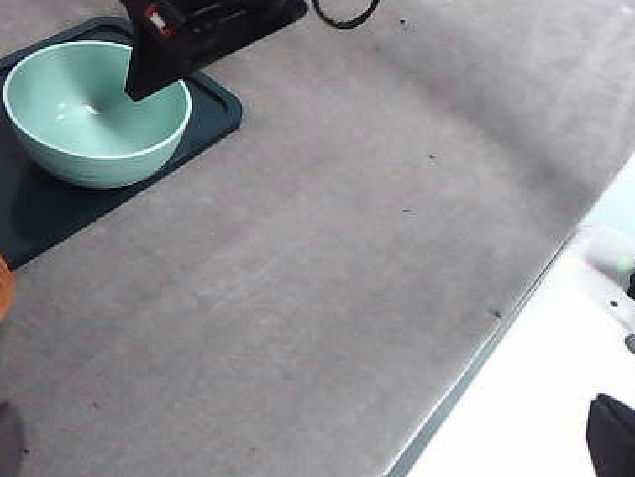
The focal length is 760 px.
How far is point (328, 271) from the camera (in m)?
0.531
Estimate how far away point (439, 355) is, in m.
0.505
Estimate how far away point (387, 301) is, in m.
0.525
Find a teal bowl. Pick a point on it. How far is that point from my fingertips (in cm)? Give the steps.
Where the fingertips would meet: at (314, 419), depth ≈ 12.3 cm
Teal bowl: at (78, 125), depth ≈ 56.0 cm
Ahead = object depth - fingertip depth = 56.0 - 12.3 = 43.7 cm
Right of the fingertips ≈ -17.0 cm
Down from the fingertips ≈ -11.1 cm
Straight-line distance = √(ahead² + right² + down²) = √(43.7² + (-17.0)² + (-11.1)²) = 48.2 cm
